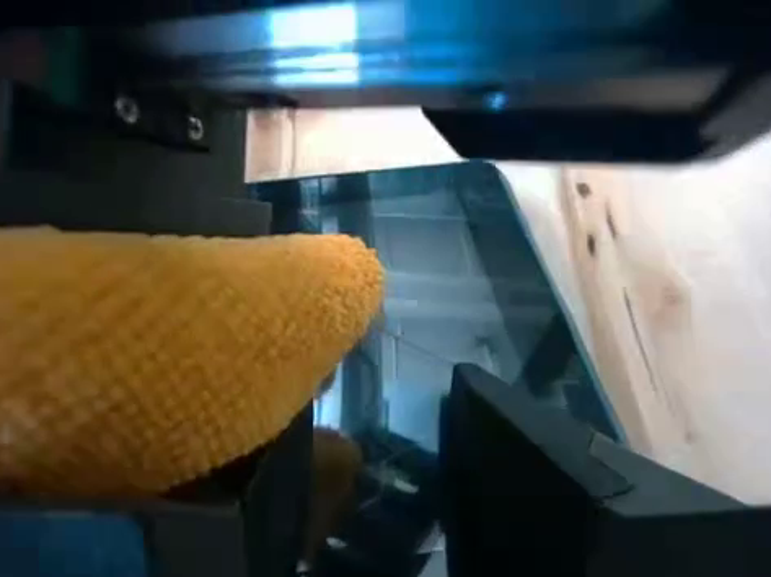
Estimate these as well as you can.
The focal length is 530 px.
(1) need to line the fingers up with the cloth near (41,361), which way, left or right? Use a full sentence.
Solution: From the hand's current position, the cloth is to the left.
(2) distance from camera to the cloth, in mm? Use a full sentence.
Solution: The cloth sits 51 millimeters from the camera.
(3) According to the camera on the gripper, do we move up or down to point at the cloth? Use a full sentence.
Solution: In the gripper's camera frame, the direction toward the cloth is up.
